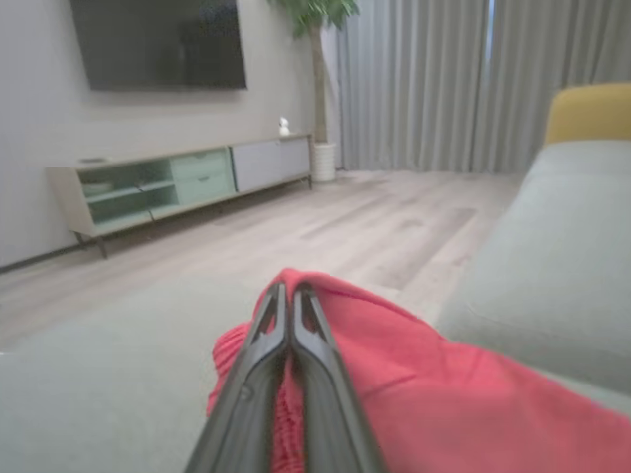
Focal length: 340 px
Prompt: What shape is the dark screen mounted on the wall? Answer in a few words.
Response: A flat rectangle

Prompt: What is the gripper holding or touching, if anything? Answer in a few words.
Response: A red cloth or garment

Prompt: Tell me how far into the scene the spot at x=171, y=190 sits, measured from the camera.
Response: Looks like 6.7 ft.

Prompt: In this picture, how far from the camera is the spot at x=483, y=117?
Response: It's 10.7 ft away.

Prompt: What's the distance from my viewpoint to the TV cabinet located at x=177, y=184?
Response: The camera is 6.7 ft from the TV cabinet located at x=177, y=184.

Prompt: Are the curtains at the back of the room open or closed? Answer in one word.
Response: Closed

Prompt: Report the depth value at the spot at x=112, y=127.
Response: The camera is 6.5 ft from the spot at x=112, y=127.

